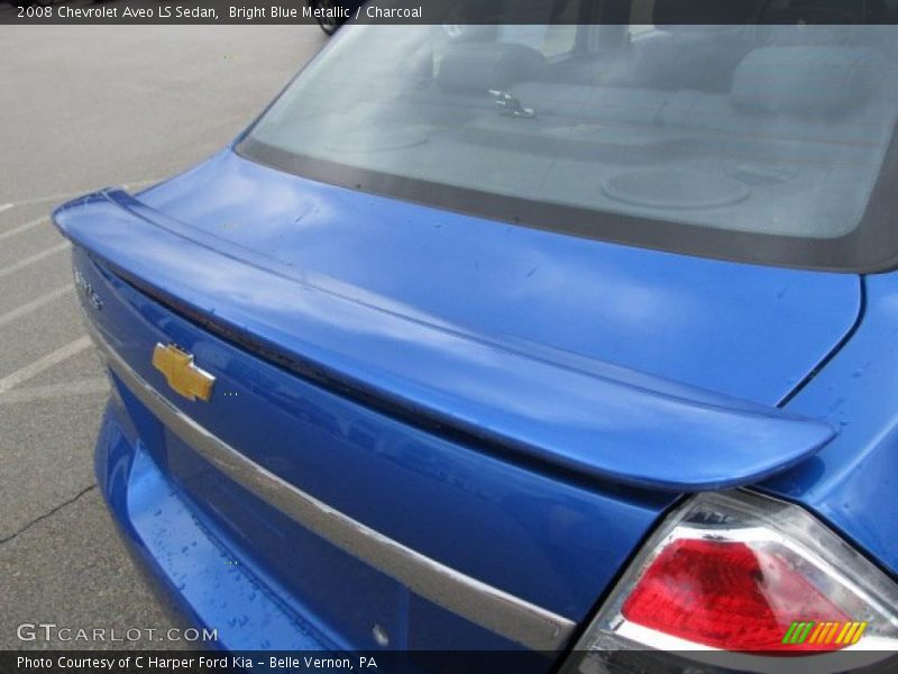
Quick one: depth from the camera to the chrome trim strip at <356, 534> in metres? 1.57
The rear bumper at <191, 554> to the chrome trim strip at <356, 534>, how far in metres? 0.49
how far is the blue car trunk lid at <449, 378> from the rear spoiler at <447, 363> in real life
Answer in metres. 0.03
